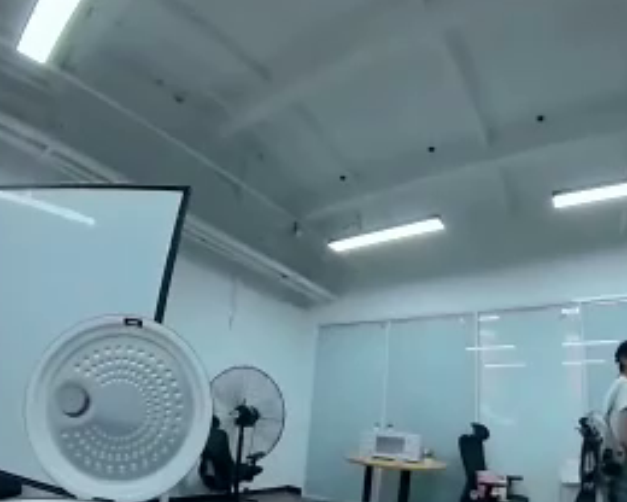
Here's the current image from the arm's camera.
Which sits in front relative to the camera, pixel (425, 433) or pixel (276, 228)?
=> pixel (425, 433)
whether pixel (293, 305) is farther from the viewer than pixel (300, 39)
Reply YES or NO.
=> YES
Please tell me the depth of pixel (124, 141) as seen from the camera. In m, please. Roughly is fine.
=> 3.4
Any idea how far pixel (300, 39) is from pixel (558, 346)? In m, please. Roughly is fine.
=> 3.6
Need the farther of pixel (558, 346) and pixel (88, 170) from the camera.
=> pixel (558, 346)
